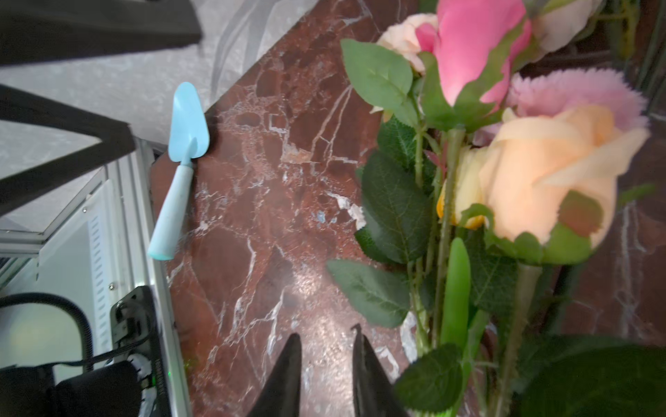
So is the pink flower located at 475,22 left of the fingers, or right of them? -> right
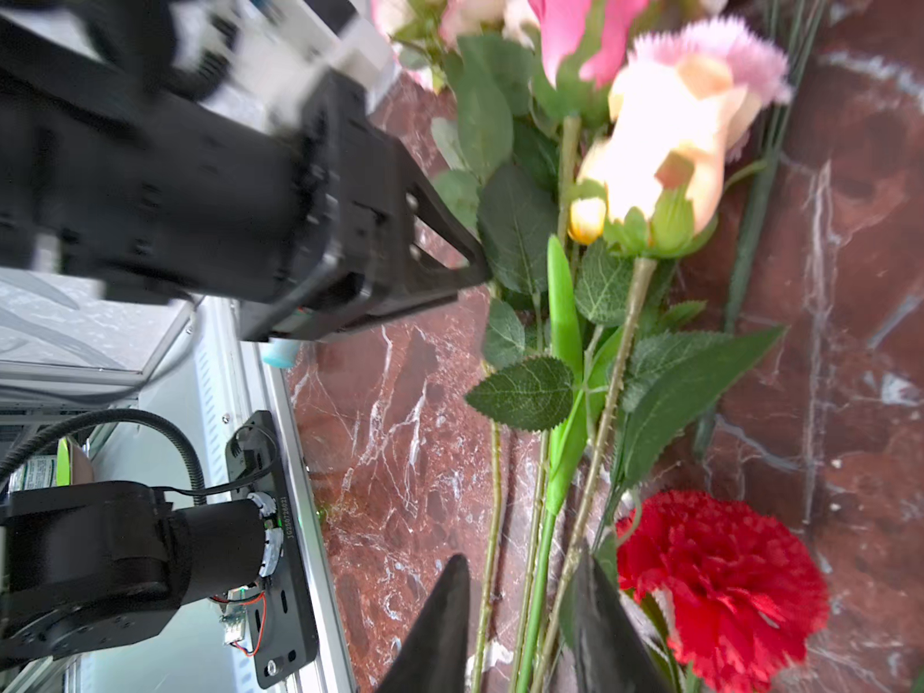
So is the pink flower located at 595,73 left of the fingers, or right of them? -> right
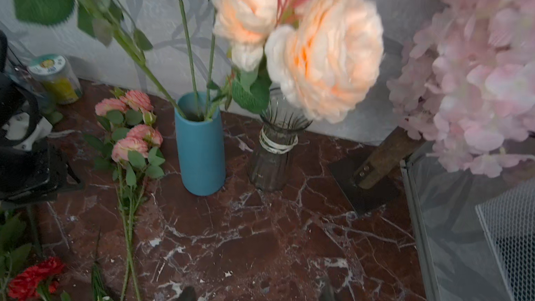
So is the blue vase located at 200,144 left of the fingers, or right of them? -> left
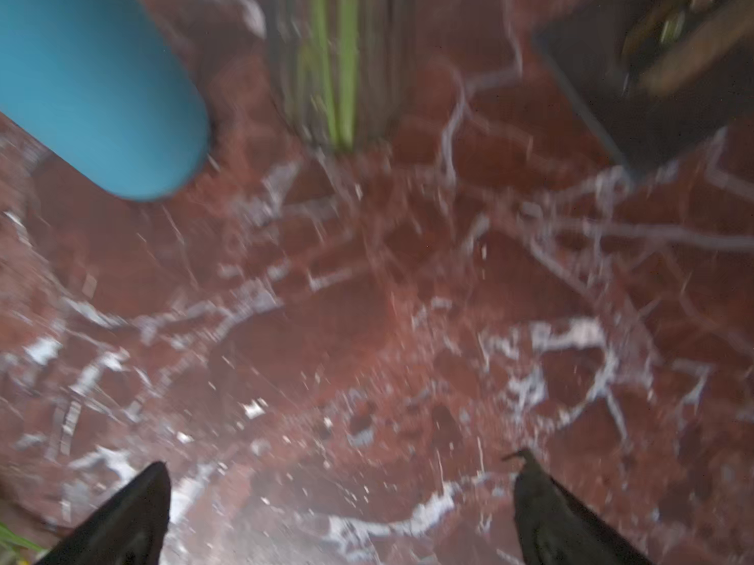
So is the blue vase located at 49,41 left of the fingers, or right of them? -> left
